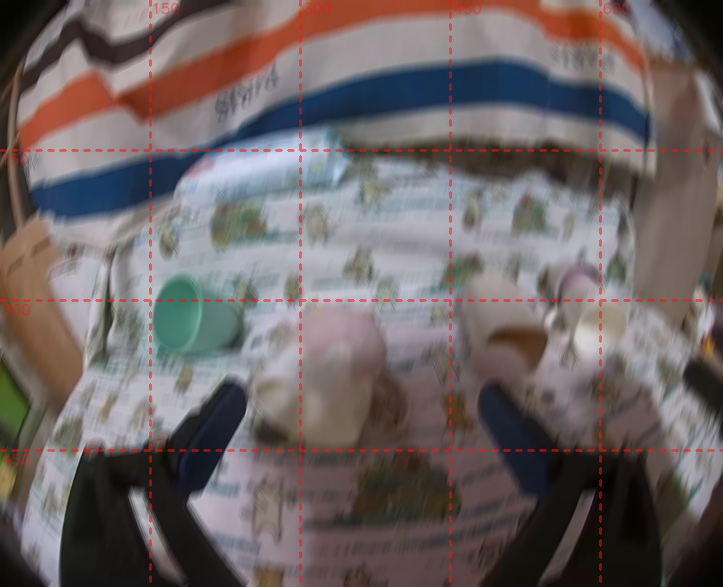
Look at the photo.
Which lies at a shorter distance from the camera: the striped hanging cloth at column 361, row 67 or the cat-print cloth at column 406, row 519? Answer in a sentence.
Looking at the striped hanging cloth at column 361, row 67 and the cat-print cloth at column 406, row 519, the camera sits closer to the cat-print cloth.
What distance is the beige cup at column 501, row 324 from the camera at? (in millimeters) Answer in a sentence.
Seen from the camera, the beige cup at column 501, row 324 lies at a depth of 213 mm.
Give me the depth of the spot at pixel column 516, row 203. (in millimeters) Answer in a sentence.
The spot at pixel column 516, row 203 has a depth from the camera of 323 mm.
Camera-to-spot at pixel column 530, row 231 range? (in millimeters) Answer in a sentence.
The spot at pixel column 530, row 231 appears at a camera distance of 347 mm.
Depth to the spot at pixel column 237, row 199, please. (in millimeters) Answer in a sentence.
In camera coordinates, the spot at pixel column 237, row 199 has a depth of 284 mm.
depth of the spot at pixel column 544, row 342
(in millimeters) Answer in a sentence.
From where the picture was taken, the spot at pixel column 544, row 342 is about 213 mm away.
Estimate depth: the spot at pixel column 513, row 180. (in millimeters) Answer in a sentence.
The spot at pixel column 513, row 180 lies at roughly 356 mm from the camera.
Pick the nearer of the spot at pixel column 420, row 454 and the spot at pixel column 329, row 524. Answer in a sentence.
Depth-wise, of the spot at pixel column 420, row 454 and the spot at pixel column 329, row 524, the nearer is the spot at pixel column 329, row 524.
